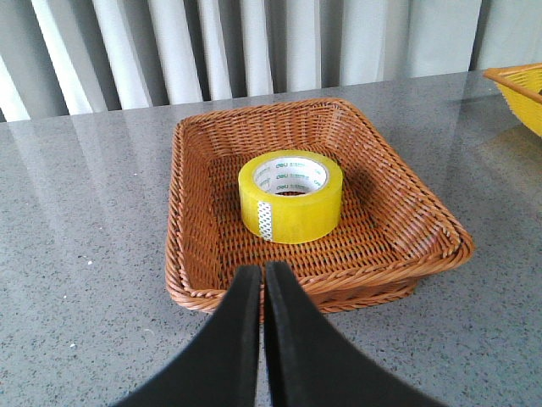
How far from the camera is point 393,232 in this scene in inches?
15.98

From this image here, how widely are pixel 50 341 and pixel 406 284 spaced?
30.0 centimetres

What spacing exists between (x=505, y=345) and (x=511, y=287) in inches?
2.54

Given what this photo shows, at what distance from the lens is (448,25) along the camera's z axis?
0.734m

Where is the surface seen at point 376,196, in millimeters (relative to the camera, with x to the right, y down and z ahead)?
(112, 12, 444)

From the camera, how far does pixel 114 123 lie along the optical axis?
0.702 meters

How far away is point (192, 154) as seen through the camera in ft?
1.693

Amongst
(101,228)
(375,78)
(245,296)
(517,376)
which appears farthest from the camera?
(375,78)

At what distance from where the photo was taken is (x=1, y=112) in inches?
29.04

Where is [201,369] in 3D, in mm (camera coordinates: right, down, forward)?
(-11, 30, 67)

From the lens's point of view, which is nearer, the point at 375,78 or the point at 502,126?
the point at 502,126

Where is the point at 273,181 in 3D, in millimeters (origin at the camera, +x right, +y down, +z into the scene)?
(2, -3, 470)

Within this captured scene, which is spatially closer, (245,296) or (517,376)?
(245,296)

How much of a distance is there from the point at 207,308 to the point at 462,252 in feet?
0.637

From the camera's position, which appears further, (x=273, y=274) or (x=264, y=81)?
(x=264, y=81)

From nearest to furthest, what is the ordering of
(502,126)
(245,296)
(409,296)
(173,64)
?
(245,296) < (409,296) < (502,126) < (173,64)

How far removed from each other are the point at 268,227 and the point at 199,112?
15.08 inches

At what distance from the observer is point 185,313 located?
0.364 metres

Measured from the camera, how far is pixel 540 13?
2.395 feet

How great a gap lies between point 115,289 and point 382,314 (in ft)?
0.798

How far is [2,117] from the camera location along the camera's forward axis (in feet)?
2.439

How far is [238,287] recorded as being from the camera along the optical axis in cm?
9.8

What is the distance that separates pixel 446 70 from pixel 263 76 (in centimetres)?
34.5
